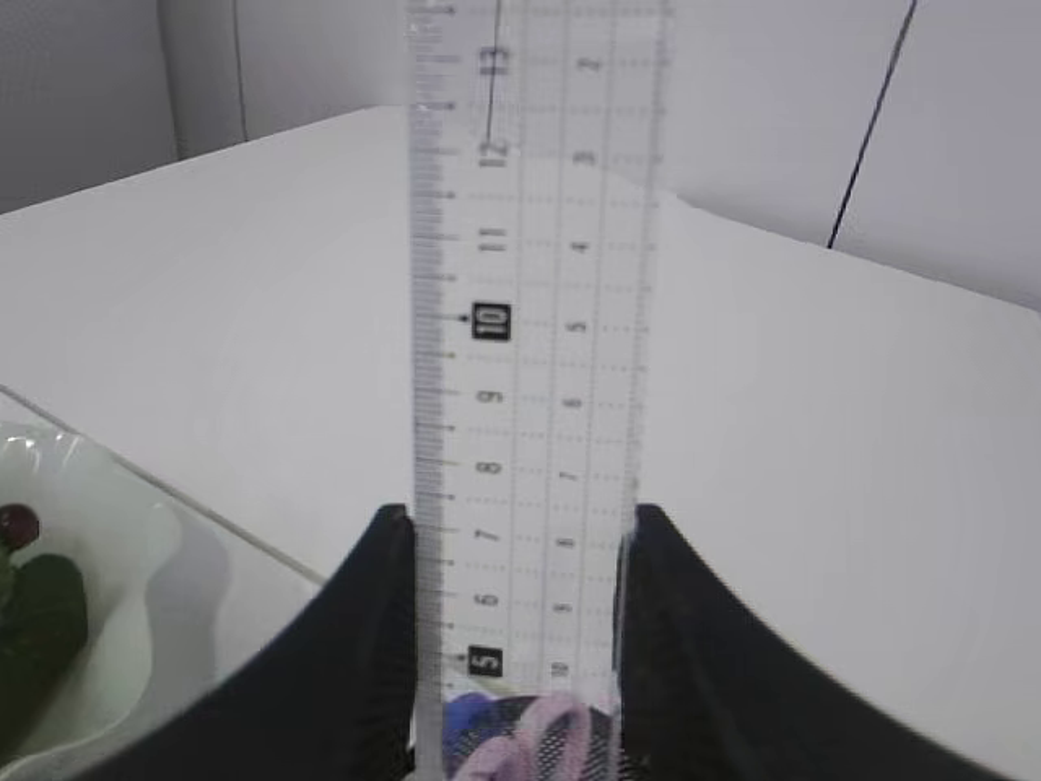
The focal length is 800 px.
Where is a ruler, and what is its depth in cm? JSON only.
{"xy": [540, 93], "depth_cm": 10.1}
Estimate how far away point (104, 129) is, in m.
1.12
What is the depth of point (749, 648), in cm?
8.0
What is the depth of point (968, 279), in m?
0.75
